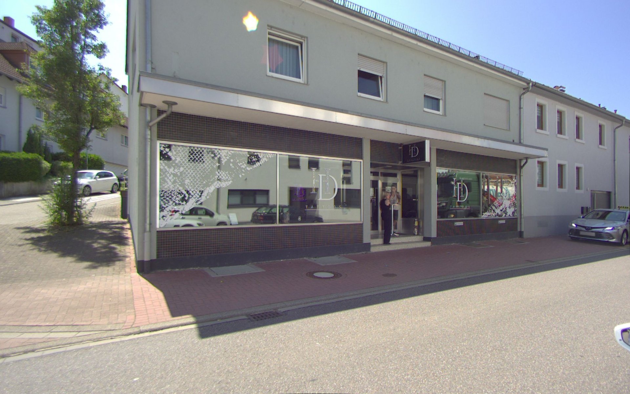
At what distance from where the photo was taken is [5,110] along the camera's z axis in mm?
19821

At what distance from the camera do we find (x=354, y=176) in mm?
10046

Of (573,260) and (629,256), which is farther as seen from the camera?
(629,256)

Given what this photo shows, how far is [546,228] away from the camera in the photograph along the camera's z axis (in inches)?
633

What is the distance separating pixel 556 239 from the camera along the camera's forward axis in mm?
13637

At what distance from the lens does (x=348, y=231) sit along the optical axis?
959cm

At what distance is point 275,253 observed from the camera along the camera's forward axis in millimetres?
8364

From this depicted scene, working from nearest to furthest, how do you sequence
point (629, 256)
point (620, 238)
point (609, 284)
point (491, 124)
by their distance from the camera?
1. point (609, 284)
2. point (629, 256)
3. point (491, 124)
4. point (620, 238)

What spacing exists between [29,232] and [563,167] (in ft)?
73.8

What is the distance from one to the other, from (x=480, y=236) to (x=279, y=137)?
937 centimetres

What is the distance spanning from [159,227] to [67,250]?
2.55 metres

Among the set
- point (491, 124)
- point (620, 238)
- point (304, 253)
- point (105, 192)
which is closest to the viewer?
point (304, 253)

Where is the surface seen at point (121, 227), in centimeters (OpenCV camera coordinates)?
(-617, 84, 1019)

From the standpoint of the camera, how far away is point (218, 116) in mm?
7619

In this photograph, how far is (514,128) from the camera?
14623 mm

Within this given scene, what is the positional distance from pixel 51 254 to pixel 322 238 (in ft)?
20.8

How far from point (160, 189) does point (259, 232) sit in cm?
248

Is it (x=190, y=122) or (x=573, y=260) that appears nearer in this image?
(x=190, y=122)

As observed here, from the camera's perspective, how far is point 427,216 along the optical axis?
37.9 ft

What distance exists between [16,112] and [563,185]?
3266 cm

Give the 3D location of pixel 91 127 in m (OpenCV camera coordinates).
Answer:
(-7.88, -2.41, 11.25)

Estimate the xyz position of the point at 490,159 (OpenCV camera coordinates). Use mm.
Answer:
(7355, -1611, 13703)

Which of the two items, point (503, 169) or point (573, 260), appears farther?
point (503, 169)
